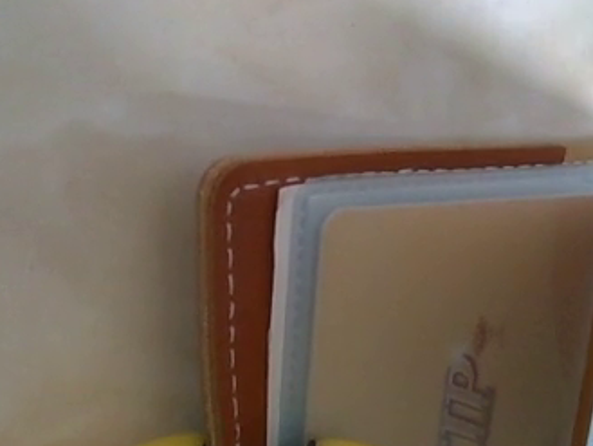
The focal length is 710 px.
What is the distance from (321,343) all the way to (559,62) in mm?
54

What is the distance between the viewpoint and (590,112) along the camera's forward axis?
0.363ft

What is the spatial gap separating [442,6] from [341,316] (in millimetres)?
43

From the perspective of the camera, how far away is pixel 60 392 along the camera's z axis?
0.088 metres

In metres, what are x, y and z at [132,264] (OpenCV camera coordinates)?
(-0.020, 0.005, 0.087)

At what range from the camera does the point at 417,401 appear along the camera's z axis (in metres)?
0.103

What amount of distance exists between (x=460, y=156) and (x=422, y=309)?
22 mm

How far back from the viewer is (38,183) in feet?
0.263

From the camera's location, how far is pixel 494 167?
0.100 metres

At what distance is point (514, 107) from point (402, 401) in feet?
0.148

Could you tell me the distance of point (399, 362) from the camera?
0.100m

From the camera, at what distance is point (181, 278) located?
0.297ft

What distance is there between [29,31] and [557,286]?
84 mm

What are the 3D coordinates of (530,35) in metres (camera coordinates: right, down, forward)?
(0.033, -0.027, 0.102)

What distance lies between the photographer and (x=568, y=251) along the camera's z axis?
0.110 meters

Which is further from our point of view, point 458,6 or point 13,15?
point 458,6

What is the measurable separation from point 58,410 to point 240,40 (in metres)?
0.051

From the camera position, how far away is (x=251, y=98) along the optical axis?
0.288 ft

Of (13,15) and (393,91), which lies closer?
(13,15)

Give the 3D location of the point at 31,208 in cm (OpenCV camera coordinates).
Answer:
(-3.1, -0.2, 8.0)
